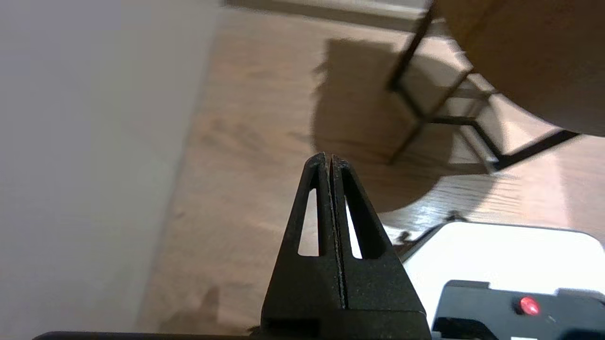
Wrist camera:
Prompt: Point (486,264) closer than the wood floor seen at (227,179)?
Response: yes

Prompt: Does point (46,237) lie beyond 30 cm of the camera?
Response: yes

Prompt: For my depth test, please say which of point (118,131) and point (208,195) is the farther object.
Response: point (208,195)

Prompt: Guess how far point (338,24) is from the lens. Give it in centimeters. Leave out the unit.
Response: 88.7

